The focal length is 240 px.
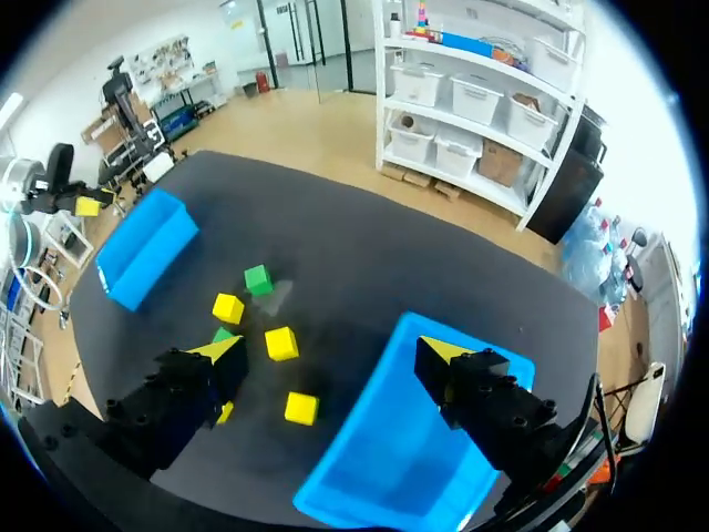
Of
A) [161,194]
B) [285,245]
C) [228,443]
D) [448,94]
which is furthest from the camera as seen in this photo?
[448,94]

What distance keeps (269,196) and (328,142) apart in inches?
67.32

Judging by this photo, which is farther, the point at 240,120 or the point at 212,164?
the point at 240,120

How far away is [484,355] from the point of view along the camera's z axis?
0.08 meters

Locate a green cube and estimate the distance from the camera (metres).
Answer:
(258,278), 0.300 metres

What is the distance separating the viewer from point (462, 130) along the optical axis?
1168 millimetres

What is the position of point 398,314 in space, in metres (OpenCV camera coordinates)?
(0.074, 0.071, 0.289)

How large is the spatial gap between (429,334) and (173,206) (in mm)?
507

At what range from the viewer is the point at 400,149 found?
1.37 meters

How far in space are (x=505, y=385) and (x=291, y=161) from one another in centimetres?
196.1

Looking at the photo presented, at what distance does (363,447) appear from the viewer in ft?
0.65

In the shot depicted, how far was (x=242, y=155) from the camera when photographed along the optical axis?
1934 millimetres

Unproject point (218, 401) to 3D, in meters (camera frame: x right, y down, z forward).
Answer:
(-0.048, 0.056, 0.070)

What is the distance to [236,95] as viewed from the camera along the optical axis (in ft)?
11.24

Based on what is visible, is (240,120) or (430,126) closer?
(430,126)

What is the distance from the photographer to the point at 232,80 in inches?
128.52

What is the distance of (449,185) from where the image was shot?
1.40 m

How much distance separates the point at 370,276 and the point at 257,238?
0.20 metres
